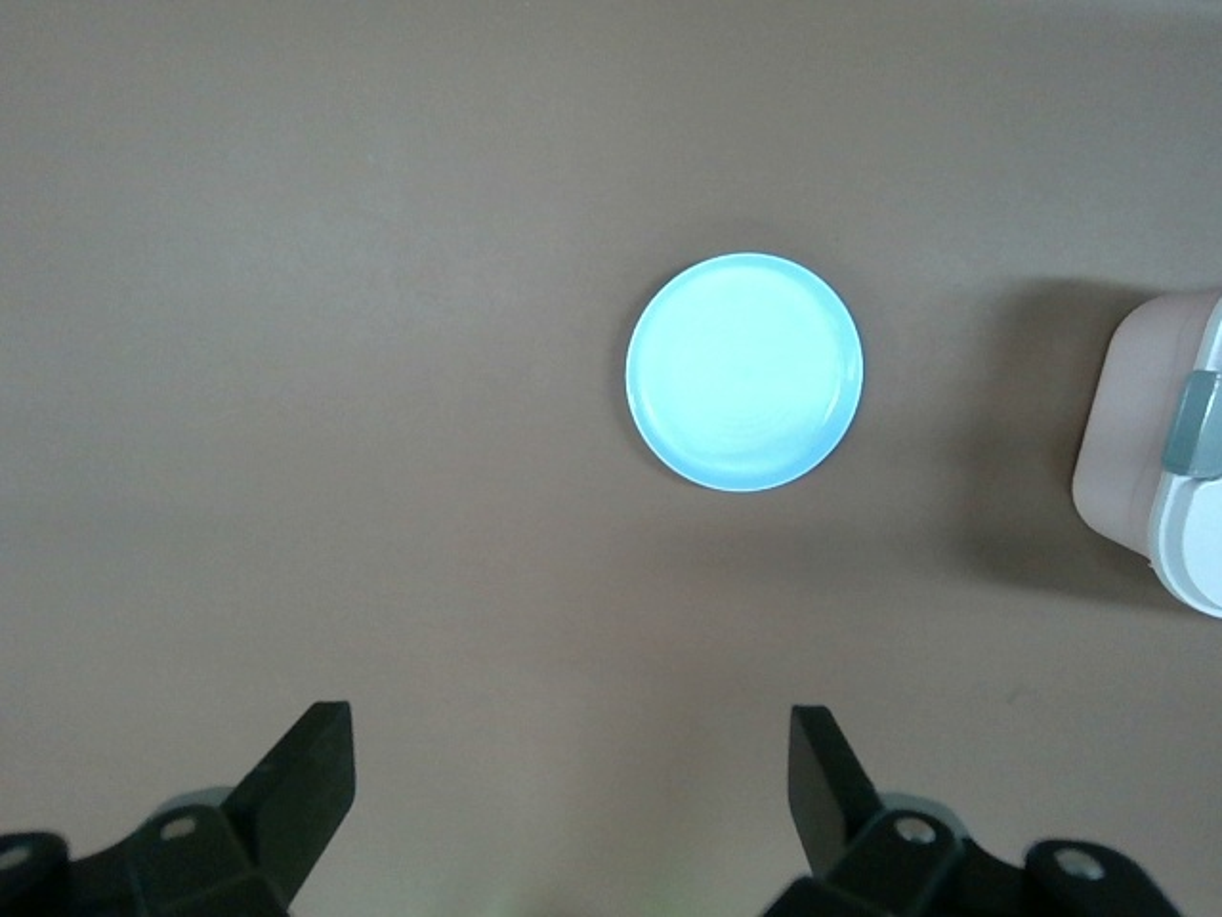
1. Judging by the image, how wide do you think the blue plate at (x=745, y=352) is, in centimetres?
Best guess: 18.5 centimetres.
